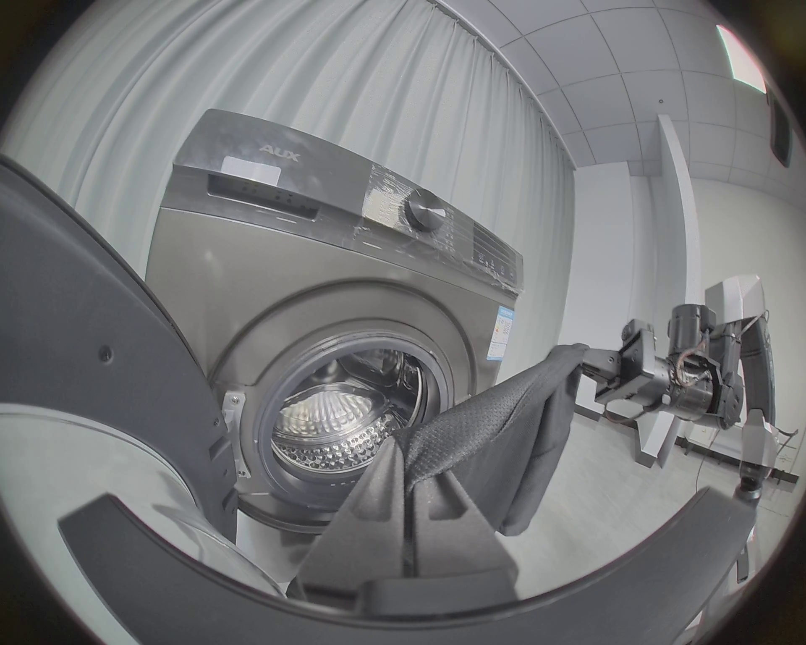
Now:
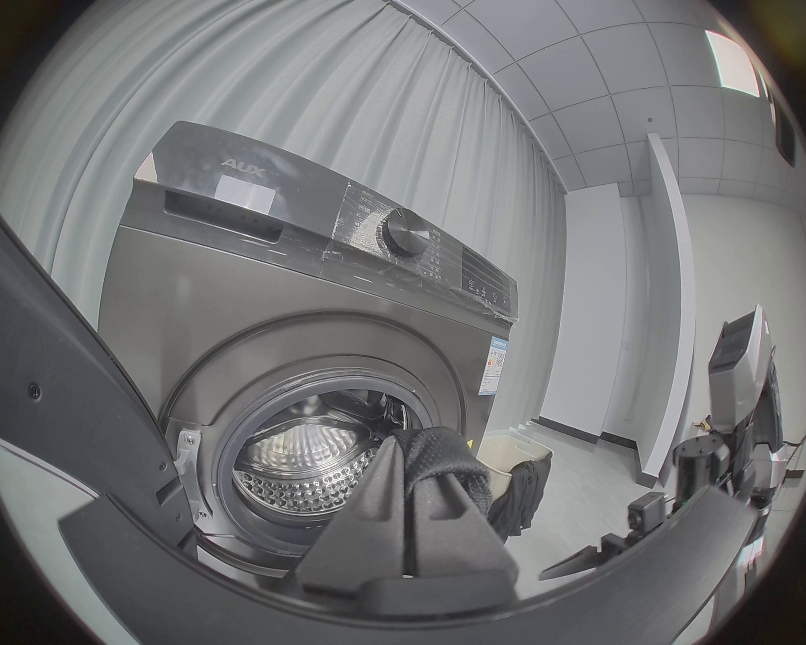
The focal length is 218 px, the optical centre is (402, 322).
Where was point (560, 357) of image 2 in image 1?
[565, 333]
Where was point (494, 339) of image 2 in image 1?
[501, 308]
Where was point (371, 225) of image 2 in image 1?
[394, 204]
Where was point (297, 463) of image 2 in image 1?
[318, 429]
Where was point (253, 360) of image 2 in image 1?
[293, 324]
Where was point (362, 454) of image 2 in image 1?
[378, 419]
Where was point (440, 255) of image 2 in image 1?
[454, 231]
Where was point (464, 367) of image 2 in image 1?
[475, 332]
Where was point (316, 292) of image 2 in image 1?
[348, 263]
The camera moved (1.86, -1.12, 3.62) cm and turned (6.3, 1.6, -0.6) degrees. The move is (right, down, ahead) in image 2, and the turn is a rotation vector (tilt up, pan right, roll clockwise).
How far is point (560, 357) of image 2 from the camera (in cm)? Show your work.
Same point in image 1: (565, 333)
Lens distortion: too large to triangulate
Depth by eye: about 204.1 cm
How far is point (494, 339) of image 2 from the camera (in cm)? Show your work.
Same point in image 1: (501, 308)
Lens distortion: small
Corrected for the turn = (501, 308) rotated by (-6.3, -1.6, 0.6) degrees = (494, 333)
Disparity in y = 333 - 339 = -6 px, too small to triangulate
Depth by eye: about 38.9 cm
